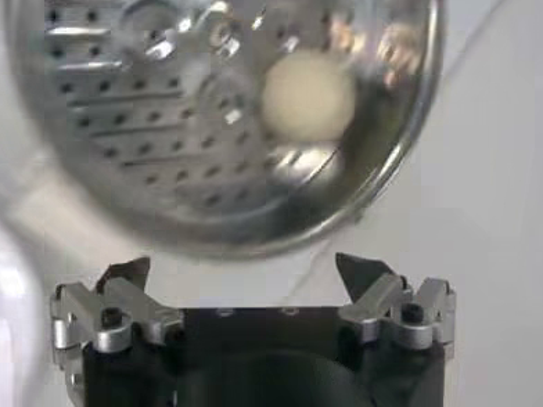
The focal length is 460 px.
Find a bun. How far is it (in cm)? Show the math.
Location: (308, 96)
Edge pixels: (262, 96), (355, 96)
Size in pixels = 355 - 262 = 93 px
Actual size ≈ 7.0 cm
Depth = focal length · actual size / size in pixels = 460 · 7.0 / 93 = 34.6 cm
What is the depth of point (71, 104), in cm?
30.6
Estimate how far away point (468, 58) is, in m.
0.635
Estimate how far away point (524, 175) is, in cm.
47.9
